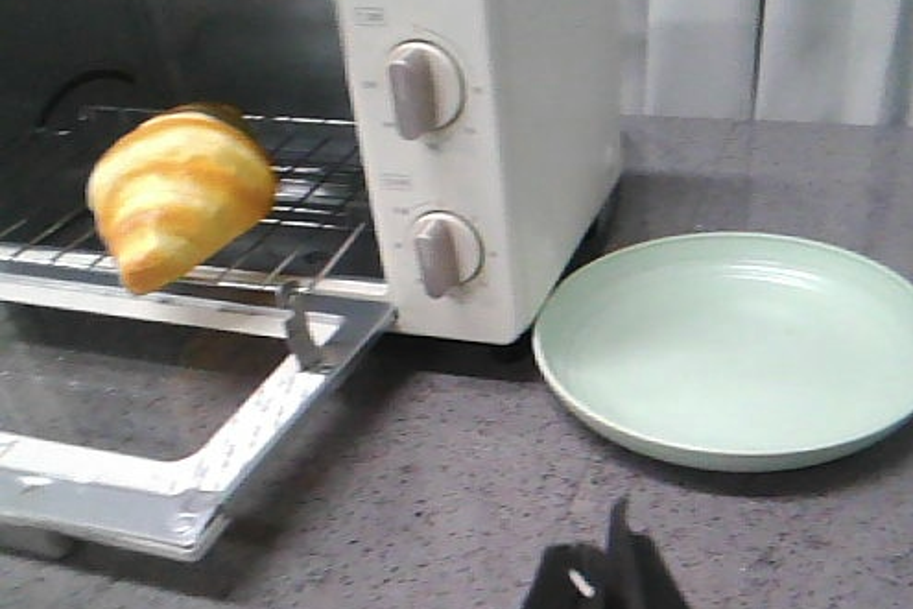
Input: What's the z-distance of the plate from the camera?
a. 11 in b. 18 in
Output: b. 18 in
Input: How wide does the hand have to open to take the bread?
a. 3 in b. 2 in
Output: a. 3 in
Input: Camera-to-bread range?
a. 32 in b. 16 in
Output: b. 16 in
